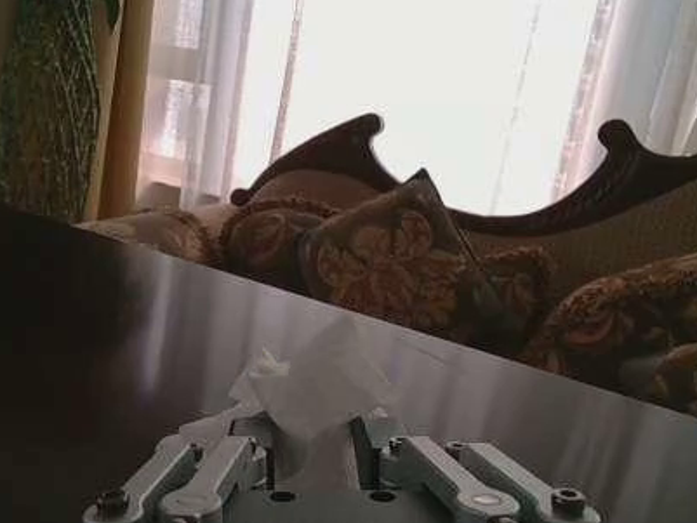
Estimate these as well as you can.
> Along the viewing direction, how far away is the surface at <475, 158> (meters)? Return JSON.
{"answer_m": 2.181}
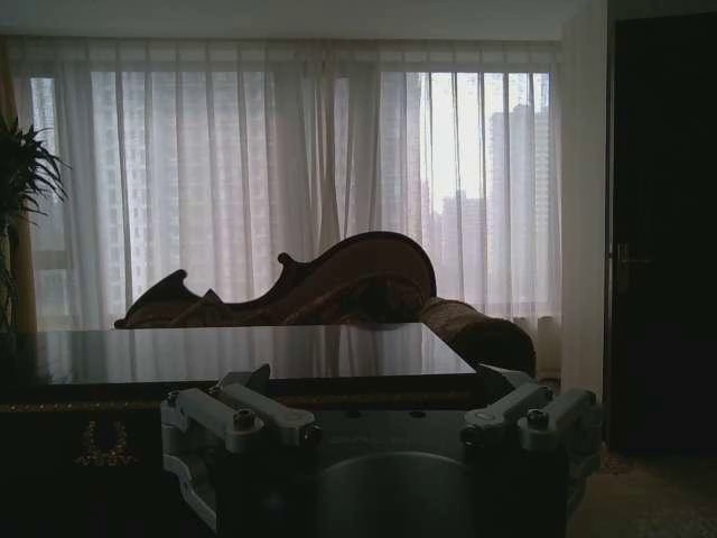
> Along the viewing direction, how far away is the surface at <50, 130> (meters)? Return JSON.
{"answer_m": 2.777}
